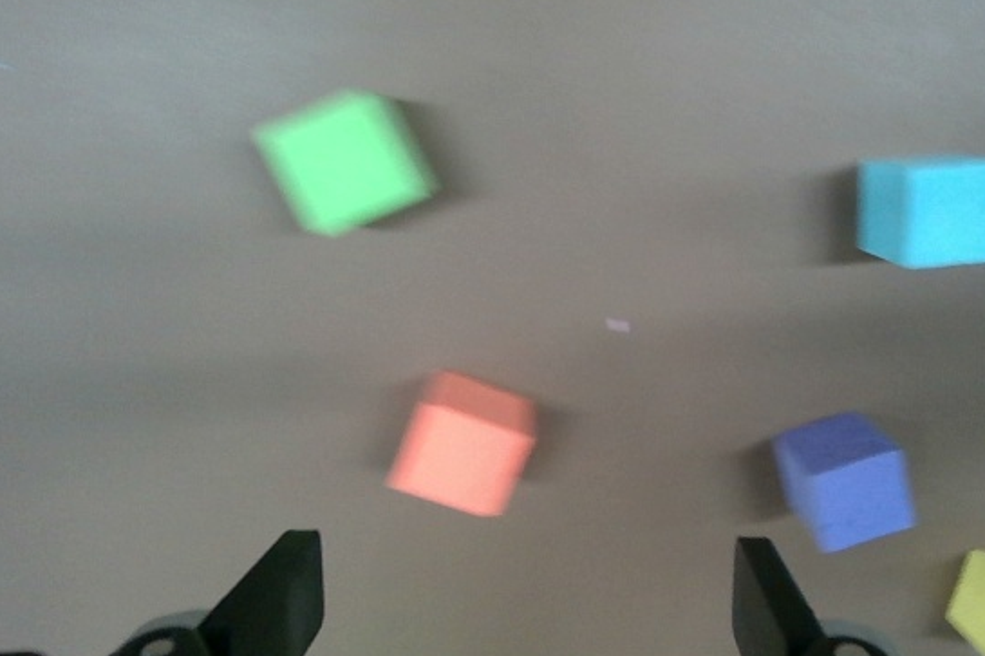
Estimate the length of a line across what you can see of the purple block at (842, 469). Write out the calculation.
Actual span ≈ 8.4 cm
Edges: (825, 417), (866, 541)
Span in the image = √((866 - 825)² + (541 - 417)²) = 131 px
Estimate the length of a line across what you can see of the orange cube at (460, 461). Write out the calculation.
Actual span ≈ 7.9 cm
Edges: (445, 504), (488, 385)
Span in the image = √((488 - 445)² + (504 - 385)²) = 127 px
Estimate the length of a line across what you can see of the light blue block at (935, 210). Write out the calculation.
Actual span ≈ 6.3 cm
Edges: (935, 158), (935, 268)
Span in the image = 268 - 158 = 110 px
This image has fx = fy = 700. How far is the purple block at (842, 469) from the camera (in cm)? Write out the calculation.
Distance from the camera = focal length × actual span / span in the image = 700 × 8.4 / 131 = 44.9 cm
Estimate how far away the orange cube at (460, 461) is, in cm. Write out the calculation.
Distance from the camera = focal length × actual span / span in the image = 700 × 7.9 / 127 = 43.5 cm
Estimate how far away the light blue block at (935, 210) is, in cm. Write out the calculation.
Distance from the camera = focal length × actual span / span in the image = 700 × 6.3 / 110 = 40.1 cm
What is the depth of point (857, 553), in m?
0.527
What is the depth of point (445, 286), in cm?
44.8
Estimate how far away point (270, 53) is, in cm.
40.2
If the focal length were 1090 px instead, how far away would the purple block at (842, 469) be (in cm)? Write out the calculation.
Distance from the camera = focal length × actual span / span in the image = 1090 × 8.4 / 131 = 69.9 cm
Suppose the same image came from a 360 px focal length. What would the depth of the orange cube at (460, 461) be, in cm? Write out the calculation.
Distance from the camera = focal length × actual span / span in the image = 360 × 7.9 / 127 = 22.4 cm
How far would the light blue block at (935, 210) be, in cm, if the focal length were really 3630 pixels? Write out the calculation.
Distance from the camera = focal length × actual span / span in the image = 3630 × 6.3 / 110 = 207.9 cm
